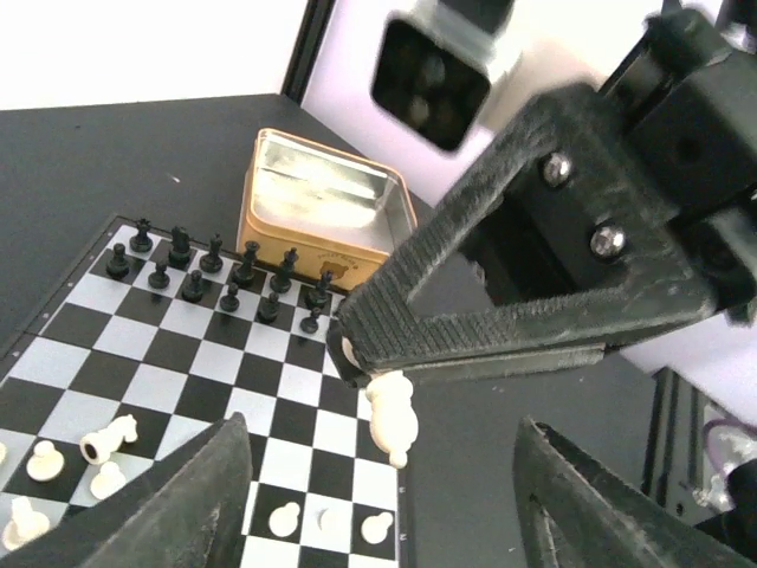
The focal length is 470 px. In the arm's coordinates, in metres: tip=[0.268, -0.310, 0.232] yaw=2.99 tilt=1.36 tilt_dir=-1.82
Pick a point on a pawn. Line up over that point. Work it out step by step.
Pawn: pixel (45, 464)
Spot straight below the gripper: (383, 446)
Offset right in the picture ≈ -0.112 m
Offset up in the picture ≈ 0.075 m, ignoring height (the point only appears below the landing spot because of the viewpoint)
Picture right, in the arm's axes = (cos(yaw), sin(yaw)) = (cos(2.99), sin(2.99)) = (-0.989, 0.151)
Picture up, in the arm's axes = (-sin(yaw), cos(yaw)) = (-0.151, -0.989)
Move = offset right × picture right + offset up × picture up = -0.112 × (-0.989, 0.151) + 0.075 × (-0.151, -0.989) = (0.099, -0.091) m
New position = tip + move = (0.268, -0.310) + (0.099, -0.091) = (0.367, -0.401) m
Distance to move = √(0.099² + (-0.091)²) = 0.134 m
Lined up before the move (within 0.02 m)? 0.134 ≥ 0.02, so no
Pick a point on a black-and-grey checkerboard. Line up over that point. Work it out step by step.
Black-and-grey checkerboard: pixel (111, 349)
Spot straight below the gripper: (383, 446)
Offset right in the picture ≈ -0.114 m
Offset up in the picture ≈ 0.159 m
Picture right, in the arm's axes = (cos(yaw), sin(yaw)) = (cos(2.99), sin(2.99)) = (-0.989, 0.151)
Picture up, in the arm's axes = (-sin(yaw), cos(yaw)) = (-0.151, -0.989)
Move = offset right × picture right + offset up × picture up = -0.114 × (-0.989, 0.151) + 0.159 × (-0.151, -0.989) = (0.089, -0.174) m
New position = tip + move = (0.268, -0.310) + (0.089, -0.174) = (0.357, -0.484) m
Distance to move = √(0.089² + (-0.174)²) = 0.195 m
Lined up before the move (within 0.02 m)? 0.195 ≥ 0.02, so no
